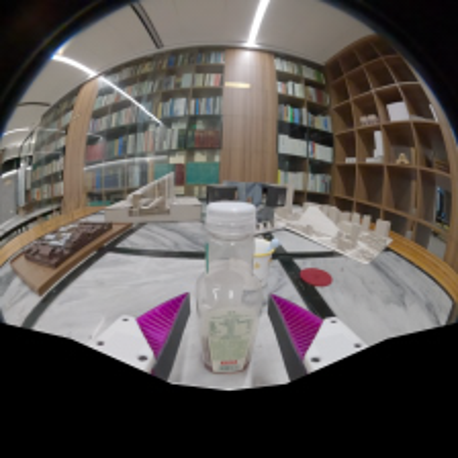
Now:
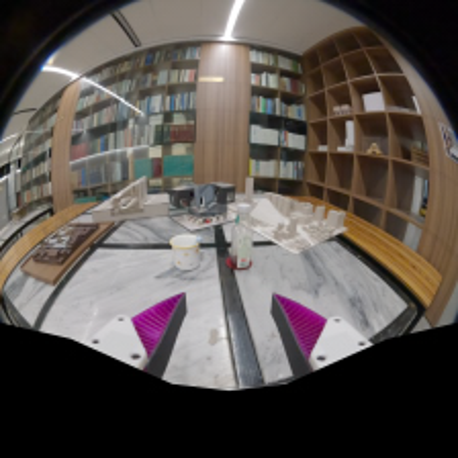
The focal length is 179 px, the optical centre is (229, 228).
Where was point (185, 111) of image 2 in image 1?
[210, 116]
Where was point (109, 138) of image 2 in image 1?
[128, 139]
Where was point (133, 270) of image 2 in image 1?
[164, 288]
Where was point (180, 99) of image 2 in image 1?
[206, 103]
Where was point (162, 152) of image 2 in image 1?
[185, 158]
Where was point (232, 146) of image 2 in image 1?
[260, 155]
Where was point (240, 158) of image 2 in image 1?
[268, 168]
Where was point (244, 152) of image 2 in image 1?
[272, 162]
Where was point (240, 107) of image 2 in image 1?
[267, 115]
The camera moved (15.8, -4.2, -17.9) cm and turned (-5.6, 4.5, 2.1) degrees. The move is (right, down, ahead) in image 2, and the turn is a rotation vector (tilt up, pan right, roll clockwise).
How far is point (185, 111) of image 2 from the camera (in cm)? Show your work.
Same point in image 1: (210, 116)
Lens distortion: too large to triangulate
Estimated depth ~ 204.7 cm
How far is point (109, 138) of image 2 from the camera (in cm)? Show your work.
Same point in image 1: (128, 139)
Lens distortion: too large to triangulate
Estimated depth ~ 196.6 cm
